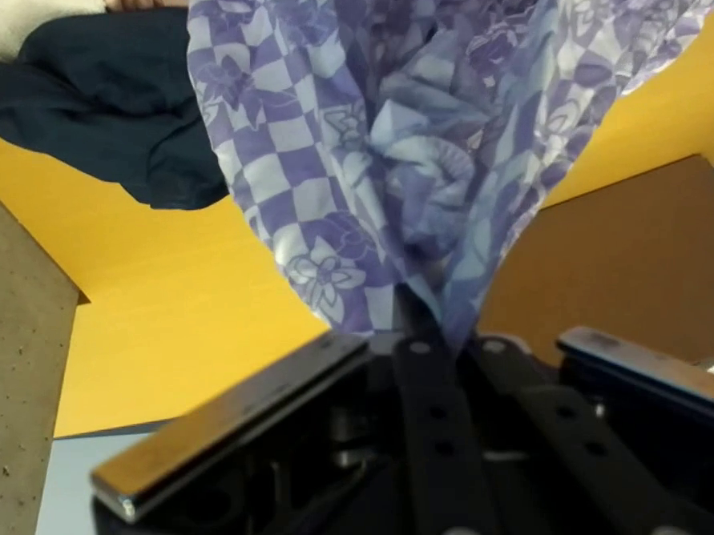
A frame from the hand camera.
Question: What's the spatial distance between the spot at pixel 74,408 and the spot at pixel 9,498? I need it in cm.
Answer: 58.0 cm

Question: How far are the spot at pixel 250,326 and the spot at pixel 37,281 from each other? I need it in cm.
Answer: 33.7 cm

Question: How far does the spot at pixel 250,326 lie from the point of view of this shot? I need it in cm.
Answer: 96.0 cm

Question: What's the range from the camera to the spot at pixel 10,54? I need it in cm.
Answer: 45.8 cm

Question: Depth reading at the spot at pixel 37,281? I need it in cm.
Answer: 72.6 cm

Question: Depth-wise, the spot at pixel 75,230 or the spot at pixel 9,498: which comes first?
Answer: the spot at pixel 9,498

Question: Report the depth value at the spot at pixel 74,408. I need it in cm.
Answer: 112.3 cm

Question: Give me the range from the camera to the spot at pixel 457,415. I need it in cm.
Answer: 9.8 cm

